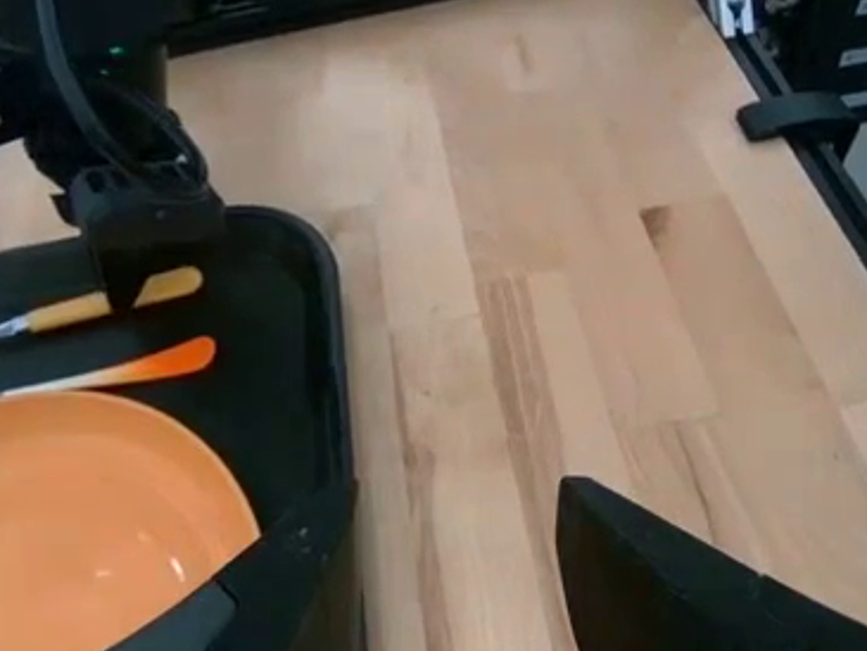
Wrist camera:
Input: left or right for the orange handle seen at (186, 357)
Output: The answer is left.
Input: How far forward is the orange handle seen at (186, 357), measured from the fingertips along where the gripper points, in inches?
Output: Approx. 10.8in.
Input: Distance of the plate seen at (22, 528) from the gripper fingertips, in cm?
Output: About 29.7cm straight-line.
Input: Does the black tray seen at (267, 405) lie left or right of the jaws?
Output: Left.
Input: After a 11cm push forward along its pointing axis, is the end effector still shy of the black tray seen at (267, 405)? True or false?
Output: true
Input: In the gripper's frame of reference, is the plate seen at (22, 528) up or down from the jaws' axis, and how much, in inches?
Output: The gripper should go 4.8in down.
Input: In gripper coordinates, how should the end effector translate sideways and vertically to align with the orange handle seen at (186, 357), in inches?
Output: It's 4.5in left and 2.5in down.
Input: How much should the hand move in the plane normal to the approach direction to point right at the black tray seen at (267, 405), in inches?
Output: Move the gripper 2.8in left and 3.0in down.
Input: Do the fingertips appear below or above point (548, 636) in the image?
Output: The fingertips appear above point (548, 636) in the image.
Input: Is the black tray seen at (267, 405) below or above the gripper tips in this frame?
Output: The black tray seen at (267, 405) appears above the gripper tips in the frame.
